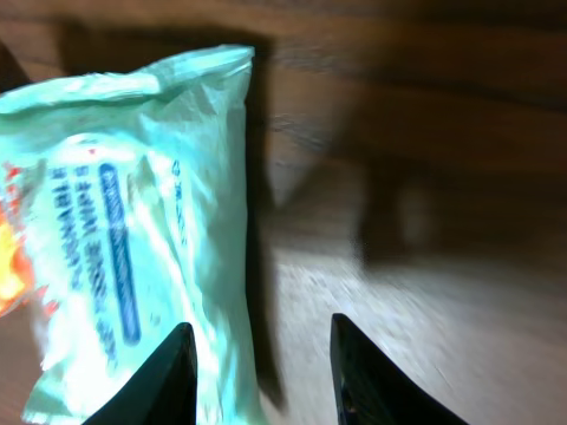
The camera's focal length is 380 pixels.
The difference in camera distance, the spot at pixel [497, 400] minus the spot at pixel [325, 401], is -22 millimetres.
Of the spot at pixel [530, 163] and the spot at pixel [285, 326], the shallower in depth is the spot at pixel [530, 163].
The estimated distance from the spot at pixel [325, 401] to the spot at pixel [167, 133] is 103 millimetres.
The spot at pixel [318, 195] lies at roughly 109 millimetres from the camera.
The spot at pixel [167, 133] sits 90 millimetres from the camera.
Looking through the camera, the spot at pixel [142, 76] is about 96 millimetres away.
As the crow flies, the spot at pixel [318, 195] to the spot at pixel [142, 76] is 57 millimetres.
